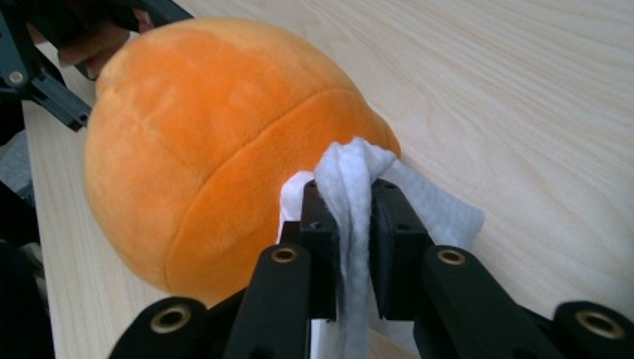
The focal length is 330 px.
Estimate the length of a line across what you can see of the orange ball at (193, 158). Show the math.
True size ≈ 10.3 cm
Edge pixels: (105, 232), (320, 53)
Size in pixels = √((320 - 105)² + (232 - 53)²) = 280 px
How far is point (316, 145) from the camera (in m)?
0.101
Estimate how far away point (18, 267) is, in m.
0.294
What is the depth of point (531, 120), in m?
0.177
